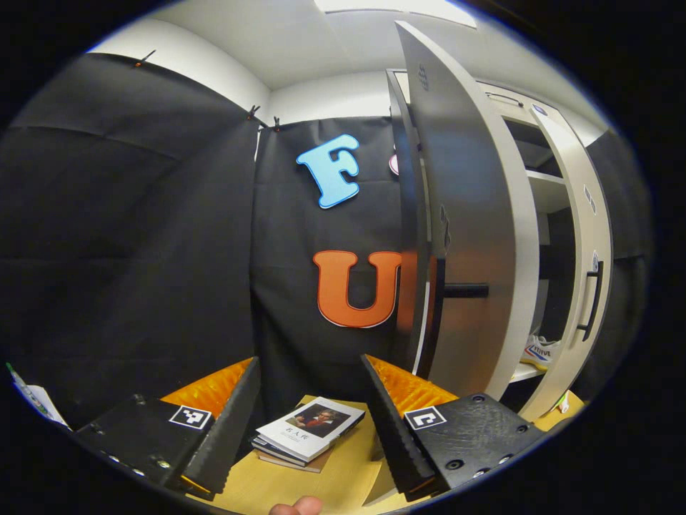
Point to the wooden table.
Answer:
(347, 479)

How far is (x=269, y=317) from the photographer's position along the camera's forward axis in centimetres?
75.1

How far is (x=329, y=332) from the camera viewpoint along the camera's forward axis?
2.466 feet

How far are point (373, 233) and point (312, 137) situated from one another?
550 millimetres

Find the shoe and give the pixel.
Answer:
(540, 350)

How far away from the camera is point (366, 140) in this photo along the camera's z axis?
0.854 m

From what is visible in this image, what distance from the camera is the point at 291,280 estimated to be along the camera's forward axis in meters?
0.763

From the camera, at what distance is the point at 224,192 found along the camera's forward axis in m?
0.662

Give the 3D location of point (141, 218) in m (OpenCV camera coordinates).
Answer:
(-0.517, -0.121, 0.414)

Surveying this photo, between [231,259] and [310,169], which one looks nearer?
[231,259]

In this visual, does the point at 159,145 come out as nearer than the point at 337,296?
Yes

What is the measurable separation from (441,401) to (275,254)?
0.747 m

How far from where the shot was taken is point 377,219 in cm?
81.7

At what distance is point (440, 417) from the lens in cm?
6.4

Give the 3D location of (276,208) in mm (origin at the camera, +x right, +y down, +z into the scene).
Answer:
(-244, -207, 801)

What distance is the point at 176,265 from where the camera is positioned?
20.09 inches

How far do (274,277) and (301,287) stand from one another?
103mm

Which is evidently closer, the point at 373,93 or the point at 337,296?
the point at 337,296

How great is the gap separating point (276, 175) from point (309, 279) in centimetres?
48.2
